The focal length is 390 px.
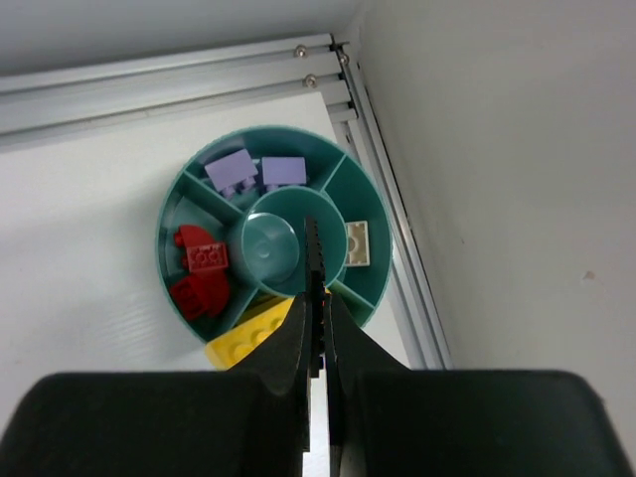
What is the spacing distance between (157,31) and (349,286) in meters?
0.25

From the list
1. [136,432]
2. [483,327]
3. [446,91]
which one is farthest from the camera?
[483,327]

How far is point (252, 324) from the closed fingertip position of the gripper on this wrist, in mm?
88

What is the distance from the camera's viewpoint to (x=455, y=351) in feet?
1.32

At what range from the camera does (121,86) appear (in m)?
0.31

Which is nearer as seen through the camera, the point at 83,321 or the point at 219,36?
the point at 83,321

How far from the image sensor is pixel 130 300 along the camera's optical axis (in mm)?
291

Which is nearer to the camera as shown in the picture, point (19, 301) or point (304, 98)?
point (19, 301)

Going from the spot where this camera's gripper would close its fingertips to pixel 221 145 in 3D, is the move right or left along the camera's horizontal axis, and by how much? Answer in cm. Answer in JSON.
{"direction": "left", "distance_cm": 6.2}

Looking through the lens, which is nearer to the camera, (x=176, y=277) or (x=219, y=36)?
(x=176, y=277)

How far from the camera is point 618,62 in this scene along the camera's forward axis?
0.653 feet

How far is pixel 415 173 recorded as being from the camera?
0.37 m

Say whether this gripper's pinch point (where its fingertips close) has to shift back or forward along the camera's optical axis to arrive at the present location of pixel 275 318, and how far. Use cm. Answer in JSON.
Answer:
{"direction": "forward", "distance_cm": 8.6}

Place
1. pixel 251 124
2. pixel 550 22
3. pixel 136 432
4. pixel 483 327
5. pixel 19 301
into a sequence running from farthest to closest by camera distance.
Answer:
1. pixel 483 327
2. pixel 251 124
3. pixel 19 301
4. pixel 550 22
5. pixel 136 432

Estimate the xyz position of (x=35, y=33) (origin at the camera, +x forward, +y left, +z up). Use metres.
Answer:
(0.264, 0.198, 0.143)

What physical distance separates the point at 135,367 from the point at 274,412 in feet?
0.95

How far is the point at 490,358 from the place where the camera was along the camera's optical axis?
1.183 feet

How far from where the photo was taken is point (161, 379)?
0.110 ft

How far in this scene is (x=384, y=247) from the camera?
10.67 inches

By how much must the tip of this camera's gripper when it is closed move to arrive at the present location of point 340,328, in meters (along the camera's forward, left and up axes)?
(-0.047, -0.007, -0.001)

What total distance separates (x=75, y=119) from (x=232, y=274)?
181 millimetres

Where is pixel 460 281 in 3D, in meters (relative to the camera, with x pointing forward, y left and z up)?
(0.365, -0.126, -0.036)

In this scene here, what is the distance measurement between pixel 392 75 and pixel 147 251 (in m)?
0.26

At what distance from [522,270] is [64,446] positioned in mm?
318

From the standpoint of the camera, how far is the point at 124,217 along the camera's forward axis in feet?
0.96

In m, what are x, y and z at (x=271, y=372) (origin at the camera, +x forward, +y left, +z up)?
(0.075, 0.010, -0.025)

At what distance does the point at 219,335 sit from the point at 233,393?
20.7 centimetres
